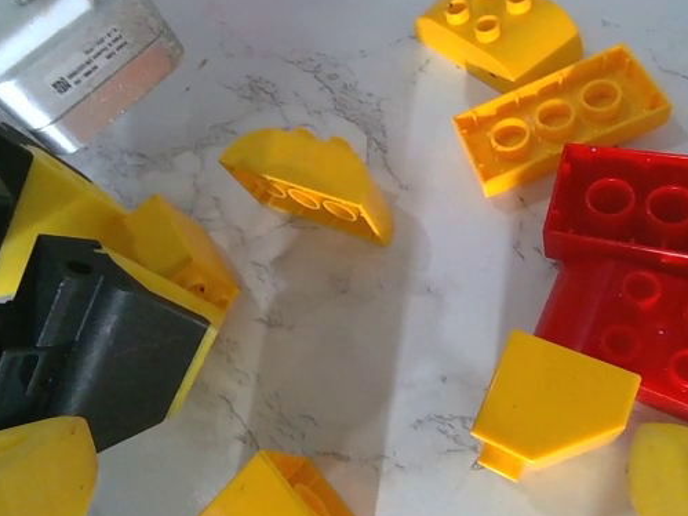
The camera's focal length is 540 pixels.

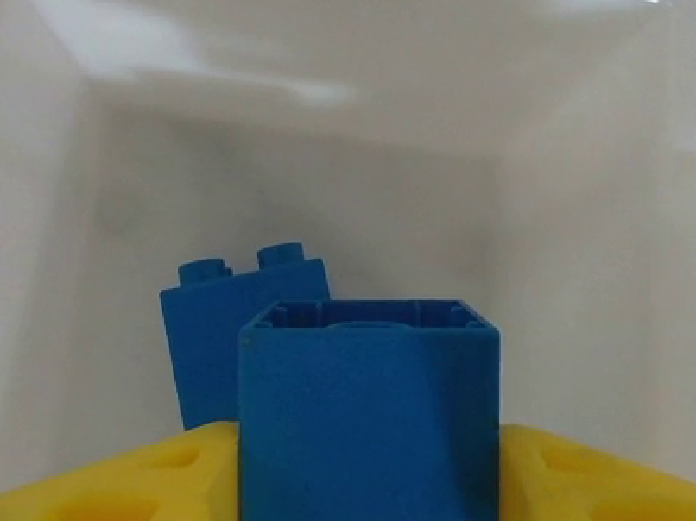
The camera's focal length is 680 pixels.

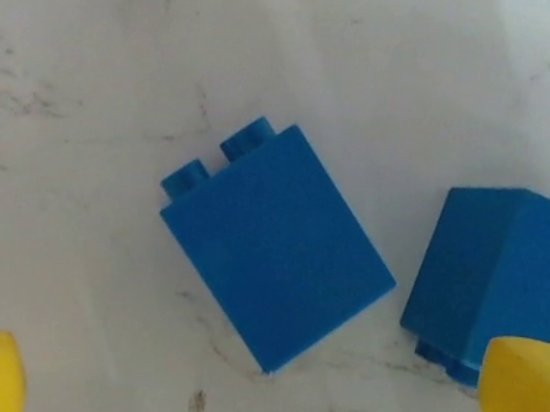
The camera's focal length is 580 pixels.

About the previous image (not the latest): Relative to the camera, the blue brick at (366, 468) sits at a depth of 0.082 metres.
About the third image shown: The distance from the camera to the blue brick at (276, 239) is 0.112 metres.
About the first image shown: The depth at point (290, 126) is 0.238 metres.
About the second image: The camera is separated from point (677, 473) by 0.087 metres.
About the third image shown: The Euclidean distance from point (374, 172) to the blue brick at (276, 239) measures 0.046 metres.
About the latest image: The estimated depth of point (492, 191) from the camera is 0.132 metres.
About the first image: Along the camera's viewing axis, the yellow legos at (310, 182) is 0.181 metres out.
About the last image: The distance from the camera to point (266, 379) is 0.144 metres.
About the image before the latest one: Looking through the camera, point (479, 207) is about 0.167 metres away.
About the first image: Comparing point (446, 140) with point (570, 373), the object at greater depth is point (446, 140).
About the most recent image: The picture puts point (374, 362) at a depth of 0.150 metres.
